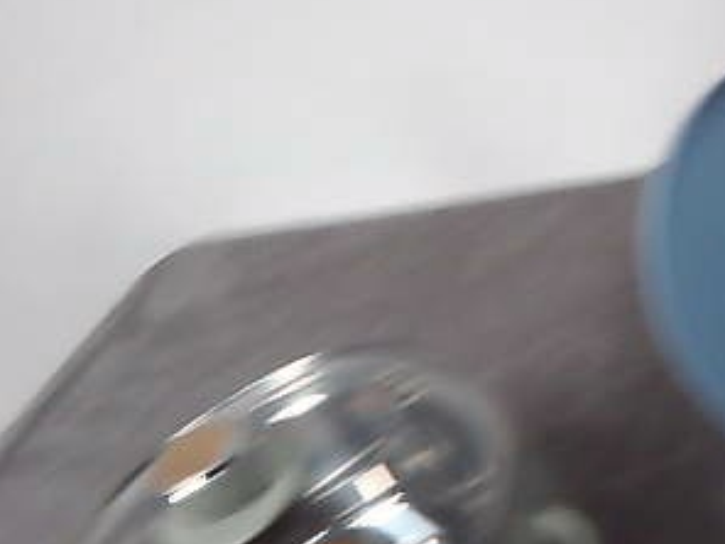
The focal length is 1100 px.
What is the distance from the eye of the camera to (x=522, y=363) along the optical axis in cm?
73.4

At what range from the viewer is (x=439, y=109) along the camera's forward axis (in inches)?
36.19

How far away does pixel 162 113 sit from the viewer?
1080 millimetres

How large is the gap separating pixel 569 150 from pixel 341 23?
8.23 inches

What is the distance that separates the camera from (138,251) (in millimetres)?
1247

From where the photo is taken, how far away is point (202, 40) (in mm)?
997

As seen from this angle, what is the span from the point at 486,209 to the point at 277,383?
395mm

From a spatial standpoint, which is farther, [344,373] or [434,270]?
[434,270]

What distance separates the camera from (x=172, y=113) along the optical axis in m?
1.07

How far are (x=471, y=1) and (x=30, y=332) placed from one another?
85.9cm

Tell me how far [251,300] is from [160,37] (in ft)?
0.79

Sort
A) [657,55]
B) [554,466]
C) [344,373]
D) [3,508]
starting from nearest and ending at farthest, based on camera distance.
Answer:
[344,373], [554,466], [657,55], [3,508]

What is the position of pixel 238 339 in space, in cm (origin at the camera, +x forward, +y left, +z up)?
(96.4, 10.5, -5.8)

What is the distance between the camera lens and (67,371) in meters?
1.08

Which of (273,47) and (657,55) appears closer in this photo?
(657,55)

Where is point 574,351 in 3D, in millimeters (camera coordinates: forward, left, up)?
(716, -139, -52)

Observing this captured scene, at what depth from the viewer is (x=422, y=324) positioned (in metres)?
0.83

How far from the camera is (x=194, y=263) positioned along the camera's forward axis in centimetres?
114.3

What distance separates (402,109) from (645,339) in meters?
0.34

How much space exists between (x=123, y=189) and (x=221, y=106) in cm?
20.0

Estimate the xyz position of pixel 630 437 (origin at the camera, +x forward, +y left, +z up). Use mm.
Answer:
(625, -155, -96)

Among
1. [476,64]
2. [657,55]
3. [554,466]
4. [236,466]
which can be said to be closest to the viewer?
[236,466]

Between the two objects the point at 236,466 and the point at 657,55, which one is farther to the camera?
the point at 657,55
